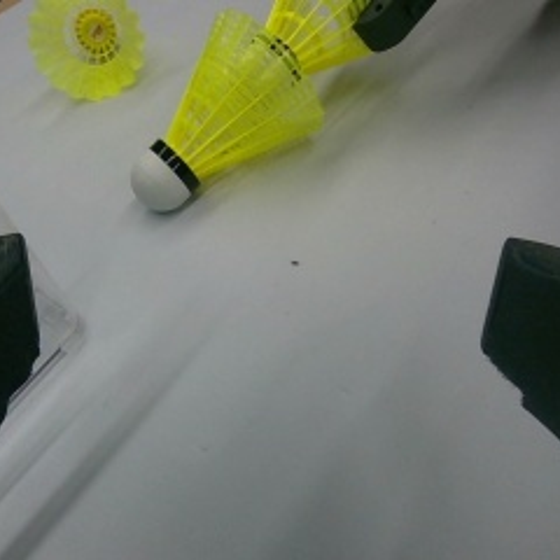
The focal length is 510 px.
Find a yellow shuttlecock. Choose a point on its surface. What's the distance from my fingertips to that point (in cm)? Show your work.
Where the fingertips would meet: at (270, 308), depth ≈ 11.2 cm
Yellow shuttlecock: at (85, 33), depth ≈ 29.4 cm
Ahead = object depth - fingertip depth = 29.4 - 11.2 = 18.2 cm
Right of the fingertips ≈ -9.1 cm
Down from the fingertips ≈ -15.0 cm
Total distance = sqrt(ahead^2 + right^2 + down^2) = sqrt(18.2^2 + (-9.1)^2 + (-15.0)^2) = 25.3 cm
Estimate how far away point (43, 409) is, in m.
0.17
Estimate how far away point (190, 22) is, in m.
0.35
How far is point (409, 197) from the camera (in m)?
0.20
